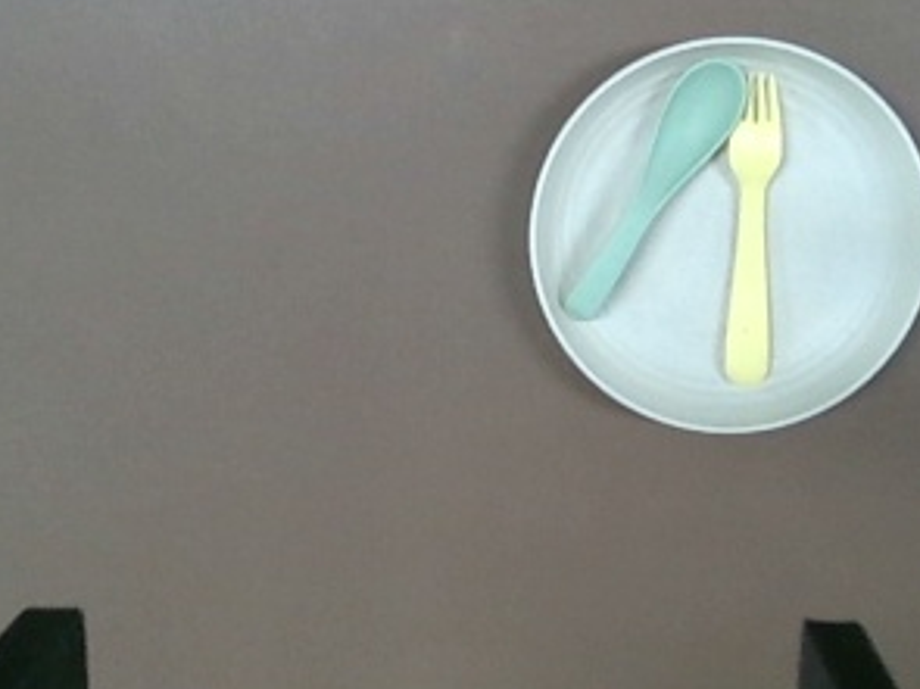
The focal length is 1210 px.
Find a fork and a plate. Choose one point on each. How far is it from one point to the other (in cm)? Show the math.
Fork: at (756, 138), depth: about 60.5 cm
Plate: at (846, 201), depth: about 61.5 cm
Offset in the image plane: about 5.7 cm
Depth offset = 61.5 - 60.5 = 1.0 cm
Distance = sqrt(offset in the image plane^2 + depth offset^2) = sqrt(5.7^2 + 1.0^2) = 5.8 cm
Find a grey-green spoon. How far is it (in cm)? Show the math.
Position in the image: (703, 110)
Edge pixels: (600, 309), (727, 63)
Size in the image = sqrt((727 - 600)^2 + (309 - 63)^2) = 277 px
Actual size: about 14.1 cm
Depth = focal length * actual size / size in the image = 1210 * 14.1 / 277 = 61.6 cm
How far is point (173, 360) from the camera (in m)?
0.646
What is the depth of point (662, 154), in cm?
60.8
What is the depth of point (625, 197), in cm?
62.0
